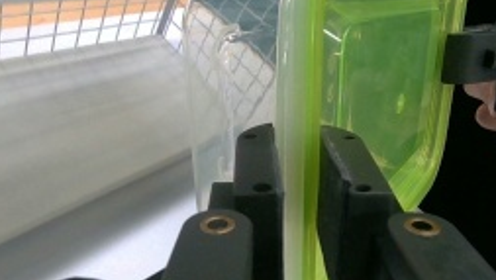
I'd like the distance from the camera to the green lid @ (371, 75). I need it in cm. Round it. 19
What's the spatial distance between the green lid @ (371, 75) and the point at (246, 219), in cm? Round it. 14
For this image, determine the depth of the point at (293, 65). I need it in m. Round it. 0.10
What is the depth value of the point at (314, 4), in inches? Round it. 4
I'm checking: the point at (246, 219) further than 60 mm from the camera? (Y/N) Y
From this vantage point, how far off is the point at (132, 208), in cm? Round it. 36
